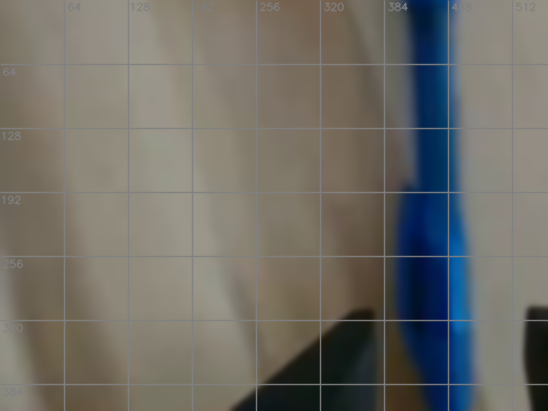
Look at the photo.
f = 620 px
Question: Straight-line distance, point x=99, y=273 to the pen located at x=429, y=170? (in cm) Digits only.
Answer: 7.2

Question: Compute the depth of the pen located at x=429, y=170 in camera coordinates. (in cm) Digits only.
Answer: 12.8

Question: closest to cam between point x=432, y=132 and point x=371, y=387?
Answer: point x=371, y=387

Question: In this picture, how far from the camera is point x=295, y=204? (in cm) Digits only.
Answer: 13.5

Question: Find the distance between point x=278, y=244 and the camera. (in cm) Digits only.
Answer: 13.4

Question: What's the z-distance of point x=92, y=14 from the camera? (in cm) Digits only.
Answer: 14.8

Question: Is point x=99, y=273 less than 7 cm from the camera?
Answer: No

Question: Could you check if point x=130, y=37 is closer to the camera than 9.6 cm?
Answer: No

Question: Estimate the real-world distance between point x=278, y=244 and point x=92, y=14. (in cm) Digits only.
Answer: 6.6

